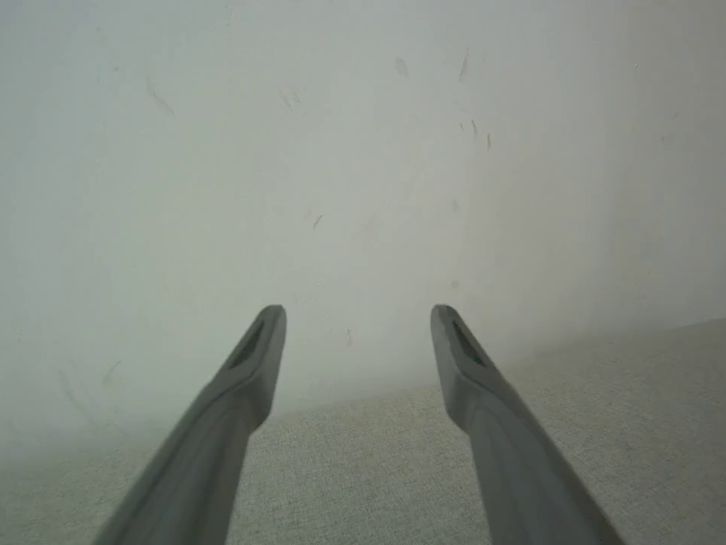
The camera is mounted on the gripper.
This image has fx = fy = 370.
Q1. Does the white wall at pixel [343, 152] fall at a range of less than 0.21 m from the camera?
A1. no

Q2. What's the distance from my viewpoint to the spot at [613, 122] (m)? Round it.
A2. approx. 0.40 m

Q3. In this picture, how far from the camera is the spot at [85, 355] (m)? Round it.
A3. approx. 0.33 m

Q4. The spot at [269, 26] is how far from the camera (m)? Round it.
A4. approx. 0.28 m

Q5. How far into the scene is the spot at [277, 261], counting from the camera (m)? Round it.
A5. approx. 0.35 m

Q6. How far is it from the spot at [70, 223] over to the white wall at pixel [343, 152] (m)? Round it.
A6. approx. 0.23 m

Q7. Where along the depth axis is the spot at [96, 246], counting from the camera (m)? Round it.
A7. approx. 0.30 m

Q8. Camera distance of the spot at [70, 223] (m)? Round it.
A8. approx. 0.29 m

